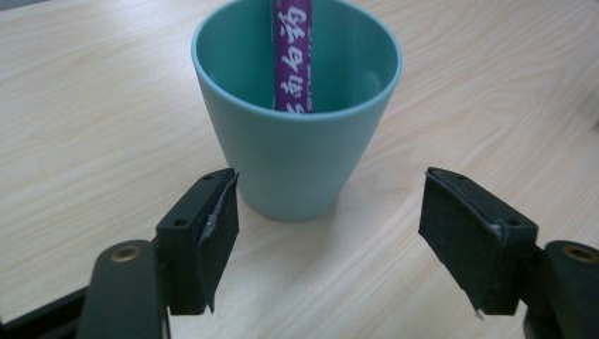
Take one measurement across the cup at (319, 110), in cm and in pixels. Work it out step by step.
Real size ≈ 6.9 cm
Opposite edges: (208, 110), (383, 110)
Size in pixels = 383 - 208 = 175 px
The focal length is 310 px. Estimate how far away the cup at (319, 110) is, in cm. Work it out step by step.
Depth = focal length · real size / size in pixels = 310 · 6.9 / 175 = 12.2 cm
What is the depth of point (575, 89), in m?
0.286
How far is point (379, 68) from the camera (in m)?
0.146
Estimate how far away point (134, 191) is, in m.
0.194
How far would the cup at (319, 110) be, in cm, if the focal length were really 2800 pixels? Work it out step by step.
Depth = focal length · real size / size in pixels = 2800 · 6.9 / 175 = 110.4 cm
